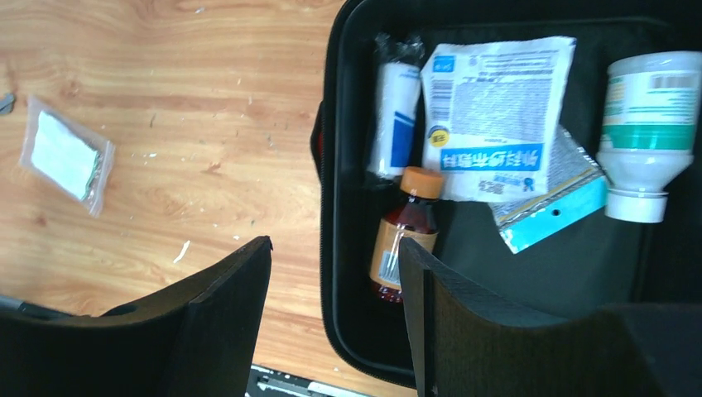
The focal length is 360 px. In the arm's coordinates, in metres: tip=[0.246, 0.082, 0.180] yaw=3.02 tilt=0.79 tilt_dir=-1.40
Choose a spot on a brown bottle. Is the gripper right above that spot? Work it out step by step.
Brown bottle: pixel (408, 221)
Where the gripper would land: (390, 201)
Offset right in the picture ≈ 0.017 m
Offset up in the picture ≈ -0.010 m
Picture right, in the arm's axes = (cos(yaw), sin(yaw)) = (cos(3.02), sin(3.02)) = (-0.993, 0.121)
Picture up, in the arm's axes = (-sin(yaw), cos(yaw)) = (-0.121, -0.993)
Move = offset right × picture right + offset up × picture up = 0.017 × (-0.993, 0.121) + (-0.010) × (-0.121, -0.993) = (-0.016, 0.012) m
Target = tip + move = (0.246, 0.082) + (-0.016, 0.012) = (0.230, 0.094) m
Length of the move = √((-0.016)² + 0.012²) = 0.02000 m
Lined up (within 0.02 m)? 0.02000 ≥ 0.02, so no
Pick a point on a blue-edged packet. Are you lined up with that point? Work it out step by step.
Blue-edged packet: pixel (532, 218)
Where the gripper would land: (390, 201)
Offset right in the picture ≈ 0.105 m
Offset up in the picture ≈ -0.009 m
Picture right, in the arm's axes = (cos(yaw), sin(yaw)) = (cos(3.02), sin(3.02)) = (-0.993, 0.121)
Picture up, in the arm's axes = (-sin(yaw), cos(yaw)) = (-0.121, -0.993)
Move = offset right × picture right + offset up × picture up = 0.105 × (-0.993, 0.121) + (-0.009) × (-0.121, -0.993) = (-0.103, 0.022) m
Target = tip + move = (0.246, 0.082) + (-0.103, 0.022) = (0.143, 0.104) m
Length of the move = √((-0.103)² + 0.022²) = 0.105 m
Lined up (within 0.02 m)? 0.105 ≥ 0.02, so no
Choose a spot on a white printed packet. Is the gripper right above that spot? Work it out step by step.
White printed packet: pixel (493, 83)
Where the gripper would land: (390, 201)
Offset right in the picture ≈ 0.071 m
Offset up in the picture ≈ 0.083 m
Picture right, in the arm's axes = (cos(yaw), sin(yaw)) = (cos(3.02), sin(3.02)) = (-0.993, 0.121)
Picture up, in the arm's axes = (-sin(yaw), cos(yaw)) = (-0.121, -0.993)
Move = offset right × picture right + offset up × picture up = 0.071 × (-0.993, 0.121) + 0.083 × (-0.121, -0.993) = (-0.081, -0.074) m
Target = tip + move = (0.246, 0.082) + (-0.081, -0.074) = (0.165, 0.008) m
Length of the move = √((-0.081)² + (-0.074)²) = 0.110 m
Lined up (within 0.02 m)? 0.110 ≥ 0.02, so no
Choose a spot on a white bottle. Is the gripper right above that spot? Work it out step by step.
White bottle: pixel (651, 103)
Where the gripper would land: (390, 201)
Offset right in the picture ≈ 0.157 m
Offset up in the picture ≈ 0.067 m
Picture right, in the arm's axes = (cos(yaw), sin(yaw)) = (cos(3.02), sin(3.02)) = (-0.993, 0.121)
Picture up, in the arm's axes = (-sin(yaw), cos(yaw)) = (-0.121, -0.993)
Move = offset right × picture right + offset up × picture up = 0.157 × (-0.993, 0.121) + 0.067 × (-0.121, -0.993) = (-0.164, -0.048) m
Target = tip + move = (0.246, 0.082) + (-0.164, -0.048) = (0.082, 0.034) m
Length of the move = √((-0.164)² + (-0.048)²) = 0.171 m
Lined up (within 0.02 m)? 0.171 ≥ 0.02, so no
